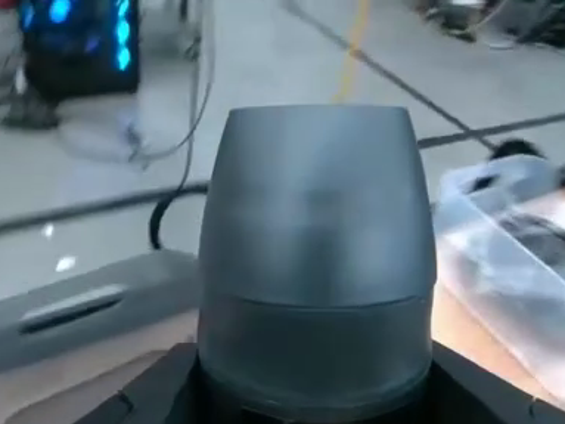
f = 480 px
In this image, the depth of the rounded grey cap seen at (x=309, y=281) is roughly 8 cm.
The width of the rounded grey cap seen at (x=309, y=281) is 4 cm.
